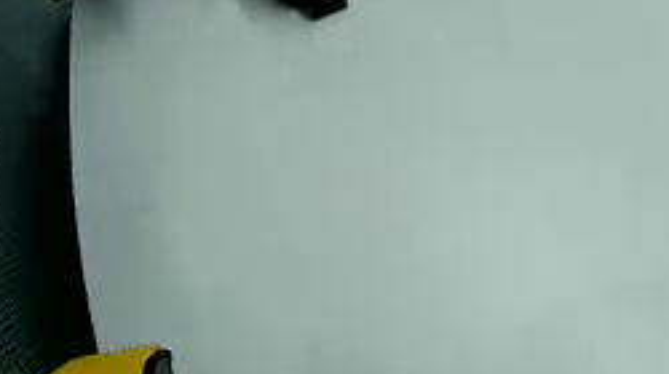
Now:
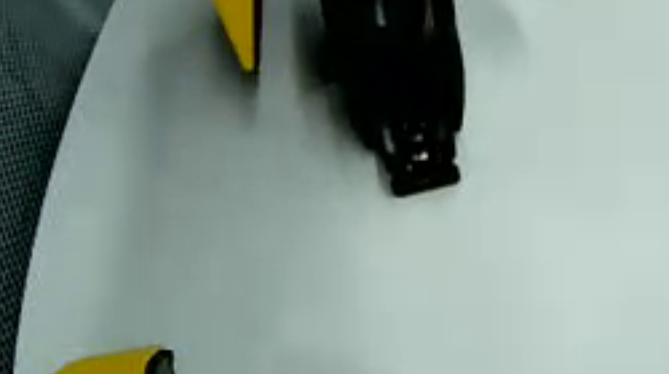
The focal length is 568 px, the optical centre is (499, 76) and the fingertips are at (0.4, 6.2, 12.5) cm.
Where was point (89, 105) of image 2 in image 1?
[82, 103]
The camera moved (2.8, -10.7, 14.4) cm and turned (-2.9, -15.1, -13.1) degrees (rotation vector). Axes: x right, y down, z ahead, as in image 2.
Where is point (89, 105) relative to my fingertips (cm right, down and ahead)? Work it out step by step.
Same point in image 1: (82, 103)
Lens distortion: large, but it mostly cancels out here
With the camera's turn undone = (82, 103) rotated by (2.9, 15.1, 13.1) degrees = (284, 6)
Shift in x = 284 - 89 = 195 px
Pixels from centre = 284 - 499 = -215 px
Depth = (focal length * move right - pixels from centre * move ahead) / shift = (568 * 2.8 - (-215) * 14.4) / 195 = (1590.4 - (-3096)) / 195 = 4686.4 / 195 = 24.0 cm
Right of the camera ~ -21.4 cm
Down from the camera ~ 1.5 cm
Offset = (right, down, depth) - fingertips = (-21.4, 1.5, 24.0) - (0.4, 6.2, 12.5) = (-21.8, -4.7, 11.5) cm
Between the fingers? no
